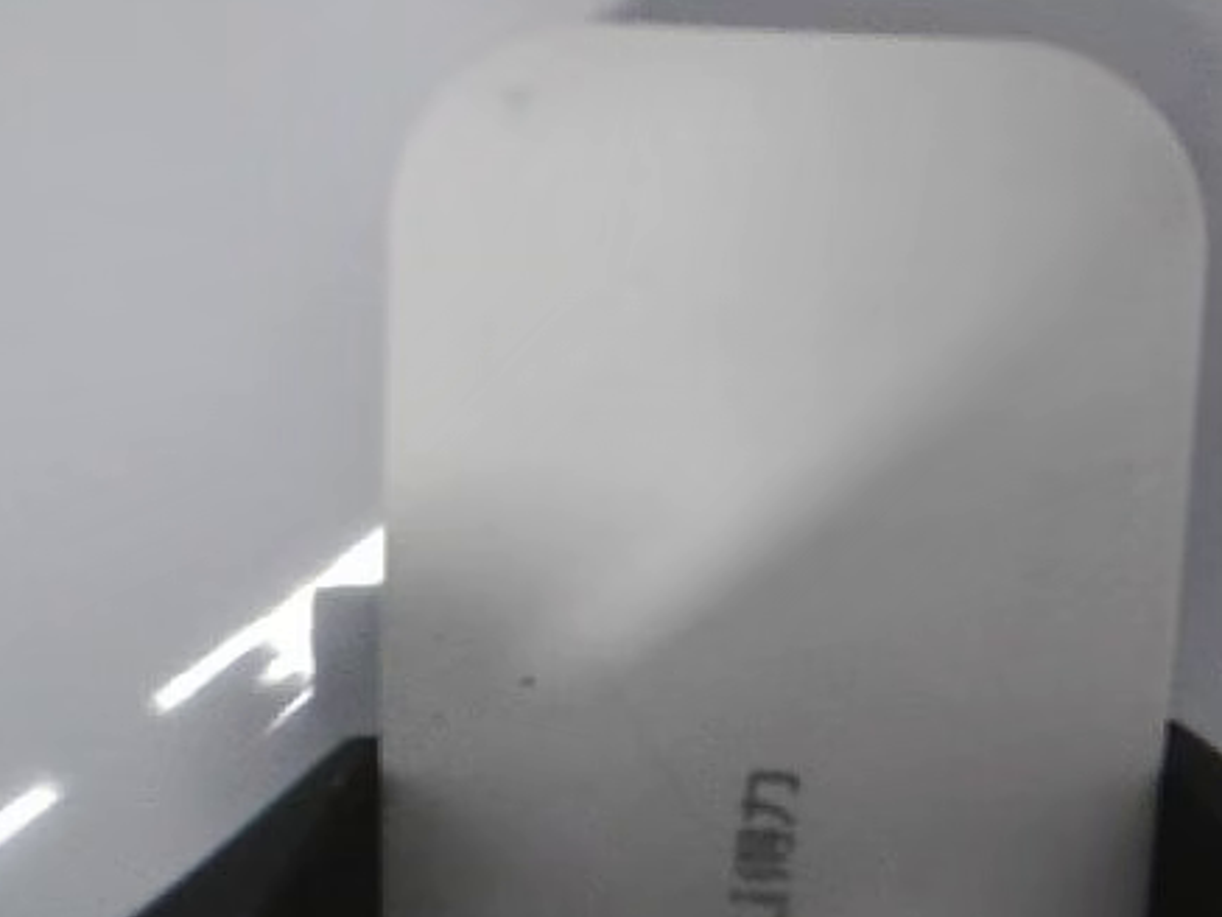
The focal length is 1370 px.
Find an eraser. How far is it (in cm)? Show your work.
Location: (792, 415)
Opposite edges: (385, 637), (1171, 654)
Size in pixels = sqrt((1171 - 385)^2 + (654 - 637)^2) = 786 px
True size: about 6.0 cm
Distance = focal length * true size / size in pixels = 1370 * 6.0 / 786 = 10.5 cm
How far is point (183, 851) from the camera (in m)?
0.158
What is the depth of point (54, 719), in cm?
15.5
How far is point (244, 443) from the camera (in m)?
0.148
